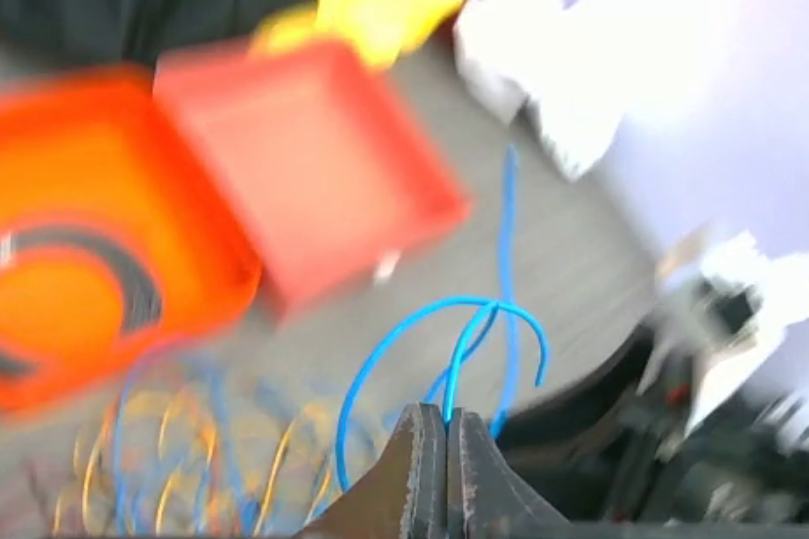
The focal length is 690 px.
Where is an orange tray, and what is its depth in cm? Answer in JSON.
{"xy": [81, 150], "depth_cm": 51.1}
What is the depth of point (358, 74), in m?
0.602
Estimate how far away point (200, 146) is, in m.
0.556
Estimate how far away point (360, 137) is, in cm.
63.2
